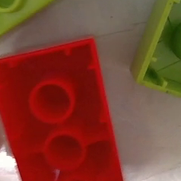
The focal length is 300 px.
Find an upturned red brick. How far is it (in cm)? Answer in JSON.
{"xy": [62, 139], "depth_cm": 9.4}
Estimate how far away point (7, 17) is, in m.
0.08
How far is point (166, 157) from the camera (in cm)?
11.4
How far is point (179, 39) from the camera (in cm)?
8.8
